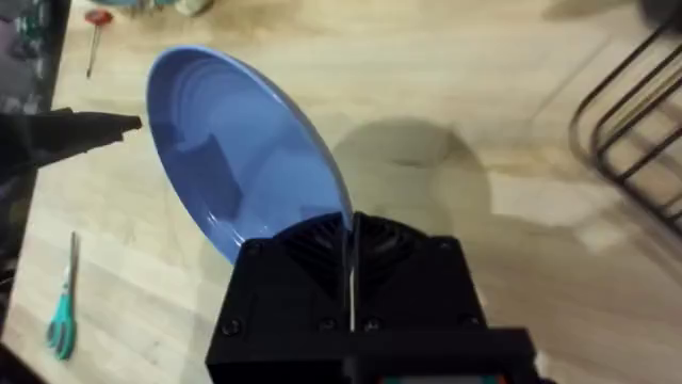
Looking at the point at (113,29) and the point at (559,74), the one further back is the point at (113,29).
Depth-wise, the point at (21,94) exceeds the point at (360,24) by 1283 millimeters.
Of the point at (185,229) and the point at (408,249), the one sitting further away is the point at (185,229).
